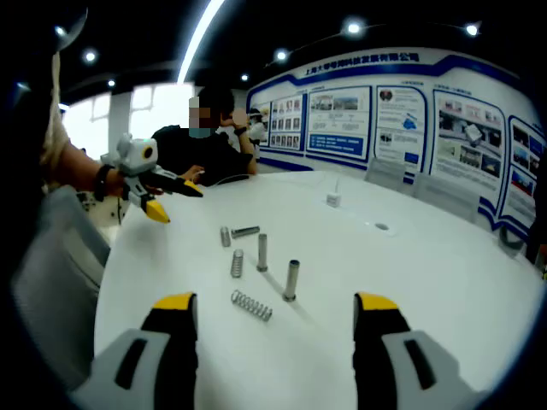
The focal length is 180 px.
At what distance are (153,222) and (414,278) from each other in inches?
21.91

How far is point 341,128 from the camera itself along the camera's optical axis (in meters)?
2.216

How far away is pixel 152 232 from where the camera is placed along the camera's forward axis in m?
0.318

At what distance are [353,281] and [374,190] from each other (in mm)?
691

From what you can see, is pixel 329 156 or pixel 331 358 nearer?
pixel 331 358

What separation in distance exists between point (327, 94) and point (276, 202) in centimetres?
255.2

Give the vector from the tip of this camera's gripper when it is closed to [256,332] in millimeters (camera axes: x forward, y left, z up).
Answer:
(29, 24, -64)

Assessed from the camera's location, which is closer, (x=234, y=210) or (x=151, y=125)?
(x=234, y=210)

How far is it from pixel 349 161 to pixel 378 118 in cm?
73.8

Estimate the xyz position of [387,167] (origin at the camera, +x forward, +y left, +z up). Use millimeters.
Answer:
(1631, -1200, 467)

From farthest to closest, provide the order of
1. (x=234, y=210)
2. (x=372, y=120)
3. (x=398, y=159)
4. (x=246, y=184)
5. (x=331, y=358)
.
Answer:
(x=372, y=120)
(x=398, y=159)
(x=246, y=184)
(x=234, y=210)
(x=331, y=358)

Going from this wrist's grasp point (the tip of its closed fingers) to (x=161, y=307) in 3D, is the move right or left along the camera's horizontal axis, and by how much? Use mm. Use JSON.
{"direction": "left", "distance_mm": 61}

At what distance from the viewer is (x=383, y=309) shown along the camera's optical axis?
6.9 centimetres

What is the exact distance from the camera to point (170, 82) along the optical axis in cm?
300.6

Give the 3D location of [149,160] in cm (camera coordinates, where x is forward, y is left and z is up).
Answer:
(27.0, 23.9, 9.7)

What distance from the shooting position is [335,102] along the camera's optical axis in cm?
216.3

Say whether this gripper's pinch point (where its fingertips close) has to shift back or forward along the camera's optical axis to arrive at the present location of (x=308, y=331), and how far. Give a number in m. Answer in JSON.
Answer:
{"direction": "forward", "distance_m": 0.032}

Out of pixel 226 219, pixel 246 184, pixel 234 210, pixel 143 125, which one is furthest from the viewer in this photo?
pixel 143 125

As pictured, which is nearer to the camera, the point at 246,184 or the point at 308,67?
the point at 246,184

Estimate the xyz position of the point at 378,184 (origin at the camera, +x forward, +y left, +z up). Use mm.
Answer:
(1737, -1123, 299)

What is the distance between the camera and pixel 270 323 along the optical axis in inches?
6.56

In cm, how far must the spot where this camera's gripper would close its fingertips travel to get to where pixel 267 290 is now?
9.8

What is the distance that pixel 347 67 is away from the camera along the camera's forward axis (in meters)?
1.799

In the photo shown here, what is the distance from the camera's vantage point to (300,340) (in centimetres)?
14.7

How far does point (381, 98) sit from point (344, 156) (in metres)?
0.993

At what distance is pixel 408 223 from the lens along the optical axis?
1.434 ft

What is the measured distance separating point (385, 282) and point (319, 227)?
7.74 inches
